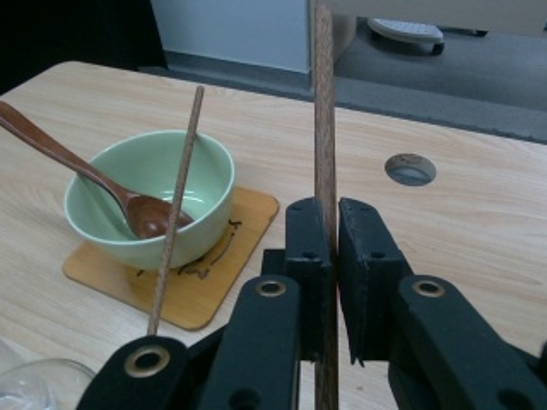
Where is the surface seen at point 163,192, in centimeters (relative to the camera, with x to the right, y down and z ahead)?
(-9.7, -1.1, 33.4)

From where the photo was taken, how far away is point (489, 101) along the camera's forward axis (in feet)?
4.762

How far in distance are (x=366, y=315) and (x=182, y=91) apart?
1.579 feet

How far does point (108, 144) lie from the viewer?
431mm

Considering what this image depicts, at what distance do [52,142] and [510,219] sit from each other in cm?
37.4

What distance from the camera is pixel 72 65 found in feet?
1.911

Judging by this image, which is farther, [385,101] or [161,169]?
[385,101]

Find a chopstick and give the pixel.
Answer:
(323, 110)

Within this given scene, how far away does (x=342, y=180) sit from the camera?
1.173ft

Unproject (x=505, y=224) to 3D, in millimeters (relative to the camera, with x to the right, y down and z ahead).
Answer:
(197, 17, 303)

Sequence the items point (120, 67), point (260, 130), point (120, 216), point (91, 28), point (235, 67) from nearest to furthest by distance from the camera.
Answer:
point (120, 216) < point (260, 130) < point (91, 28) < point (120, 67) < point (235, 67)

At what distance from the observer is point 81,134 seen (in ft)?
1.477

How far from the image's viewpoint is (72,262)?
31.3 cm

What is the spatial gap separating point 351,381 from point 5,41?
158.2 centimetres

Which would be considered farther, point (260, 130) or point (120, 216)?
point (260, 130)

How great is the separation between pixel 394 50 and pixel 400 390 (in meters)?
2.015

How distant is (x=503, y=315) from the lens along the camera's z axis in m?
0.249

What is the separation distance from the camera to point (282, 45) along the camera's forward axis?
1.551 meters
